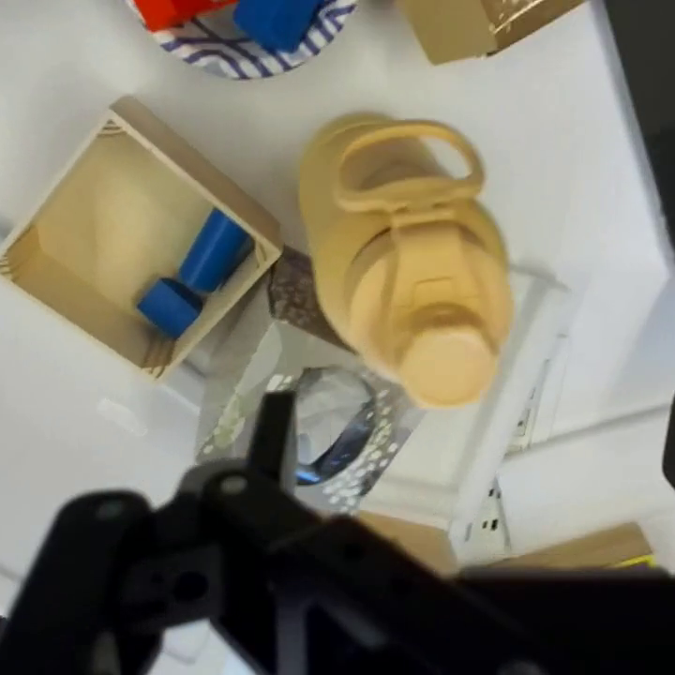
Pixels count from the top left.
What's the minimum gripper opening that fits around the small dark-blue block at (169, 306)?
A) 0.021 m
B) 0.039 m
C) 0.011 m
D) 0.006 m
B

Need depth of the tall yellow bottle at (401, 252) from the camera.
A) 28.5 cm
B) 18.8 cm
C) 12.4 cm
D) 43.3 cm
A

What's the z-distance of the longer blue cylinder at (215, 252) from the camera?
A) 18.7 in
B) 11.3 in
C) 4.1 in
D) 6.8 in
A

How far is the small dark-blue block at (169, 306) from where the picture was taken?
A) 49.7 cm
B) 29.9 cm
A

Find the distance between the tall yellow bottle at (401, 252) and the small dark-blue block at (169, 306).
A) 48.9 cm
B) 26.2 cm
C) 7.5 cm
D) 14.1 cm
B

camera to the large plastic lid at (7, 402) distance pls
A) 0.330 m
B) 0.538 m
B

